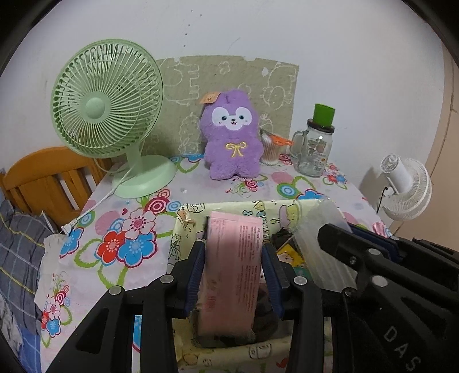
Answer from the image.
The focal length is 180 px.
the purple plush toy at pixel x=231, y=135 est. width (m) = 0.134
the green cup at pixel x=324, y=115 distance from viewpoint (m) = 0.334
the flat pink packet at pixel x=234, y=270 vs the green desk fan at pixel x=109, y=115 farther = green desk fan
